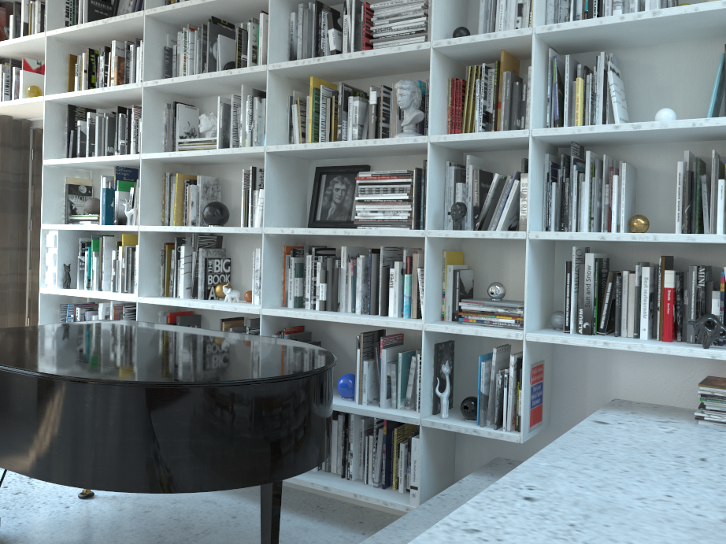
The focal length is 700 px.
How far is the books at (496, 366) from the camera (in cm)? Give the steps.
Endpoints: (501, 345), (493, 426)
Real span: about 31.6 cm
Span in pixels = sqrt((501 - 493)^2 + (426 - 345)^2) = 81 px
Distance = focal length * real span / span in pixels = 700 * 31.6 / 81 = 273.1 cm
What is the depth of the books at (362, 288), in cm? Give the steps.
Endpoints: (363, 255), (361, 314)
Real span: about 26.0 cm
Span in pixels = sqrt((363 - 361)^2 + (314 - 255)^2) = 59 px
Distance = focal length * real span / span in pixels = 700 * 26.0 / 59 = 308.5 cm
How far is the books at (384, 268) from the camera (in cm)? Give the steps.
Endpoints: (390, 246), (386, 316)
Real span: about 30.3 cm
Span in pixels = sqrt((390 - 386)^2 + (316 - 246)^2) = 70 px
Distance = focal length * real span / span in pixels = 700 * 30.3 / 70 = 303.0 cm
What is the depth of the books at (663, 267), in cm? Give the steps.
Endpoints: (664, 255), (662, 339)
Real span: about 29.6 cm
Span in pixels = sqrt((664 - 662)^2 + (339 - 255)^2) = 84 px
Distance = focal length * real span / span in pixels = 700 * 29.6 / 84 = 246.7 cm
